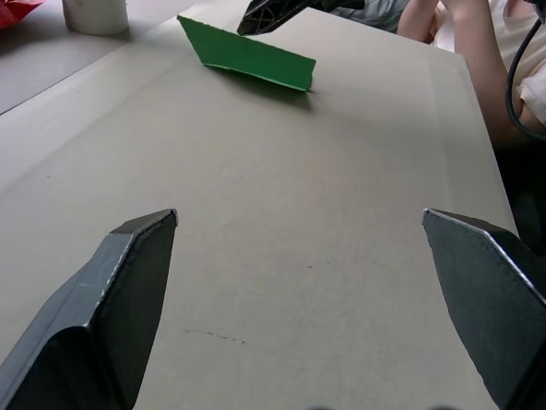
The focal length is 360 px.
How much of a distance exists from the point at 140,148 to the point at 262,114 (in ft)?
0.375

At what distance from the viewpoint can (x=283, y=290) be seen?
206 mm

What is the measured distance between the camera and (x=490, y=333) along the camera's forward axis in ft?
0.238

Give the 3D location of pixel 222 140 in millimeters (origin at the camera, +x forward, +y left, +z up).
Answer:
(291, 40, 51)

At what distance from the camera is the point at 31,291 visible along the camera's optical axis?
0.178 metres

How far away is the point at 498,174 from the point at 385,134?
108 millimetres

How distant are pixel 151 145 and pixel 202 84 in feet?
0.344

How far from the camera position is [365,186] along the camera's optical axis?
11.18 inches

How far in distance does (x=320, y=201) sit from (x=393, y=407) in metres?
0.136

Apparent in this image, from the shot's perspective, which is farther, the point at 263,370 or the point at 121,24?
the point at 121,24

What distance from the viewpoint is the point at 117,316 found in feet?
0.209

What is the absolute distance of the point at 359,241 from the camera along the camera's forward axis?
24.3 cm

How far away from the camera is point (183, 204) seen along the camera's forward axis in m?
0.238

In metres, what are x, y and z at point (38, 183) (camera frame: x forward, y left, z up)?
(0.225, 0.147, 0.014)

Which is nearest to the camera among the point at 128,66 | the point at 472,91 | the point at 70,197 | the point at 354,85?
the point at 70,197

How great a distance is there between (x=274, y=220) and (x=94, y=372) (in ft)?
0.608

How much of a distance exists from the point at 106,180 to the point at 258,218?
10.4 cm

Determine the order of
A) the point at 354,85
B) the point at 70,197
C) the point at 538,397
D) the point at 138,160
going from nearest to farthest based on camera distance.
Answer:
1. the point at 538,397
2. the point at 70,197
3. the point at 138,160
4. the point at 354,85

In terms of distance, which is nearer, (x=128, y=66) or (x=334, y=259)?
(x=334, y=259)

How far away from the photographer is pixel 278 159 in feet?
0.943

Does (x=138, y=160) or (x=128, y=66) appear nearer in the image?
(x=138, y=160)

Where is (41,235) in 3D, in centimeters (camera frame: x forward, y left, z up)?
(20.0, 12.9, -1.7)

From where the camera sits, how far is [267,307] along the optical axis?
0.645ft
